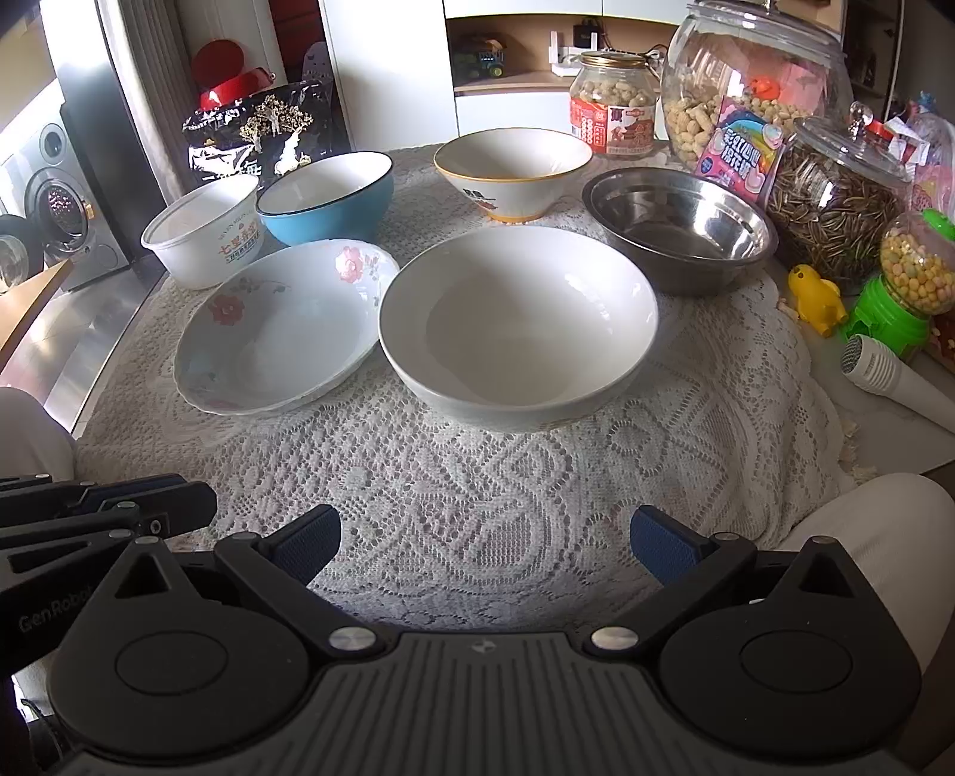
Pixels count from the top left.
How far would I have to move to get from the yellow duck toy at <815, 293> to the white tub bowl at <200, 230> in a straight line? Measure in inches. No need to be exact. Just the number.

22

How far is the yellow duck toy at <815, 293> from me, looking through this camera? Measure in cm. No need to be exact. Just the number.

29

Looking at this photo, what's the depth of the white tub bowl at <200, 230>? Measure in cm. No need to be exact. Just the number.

34

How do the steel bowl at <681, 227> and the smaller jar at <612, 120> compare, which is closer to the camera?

steel bowl

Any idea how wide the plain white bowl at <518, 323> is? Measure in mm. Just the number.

156

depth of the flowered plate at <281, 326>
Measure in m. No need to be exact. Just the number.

0.34

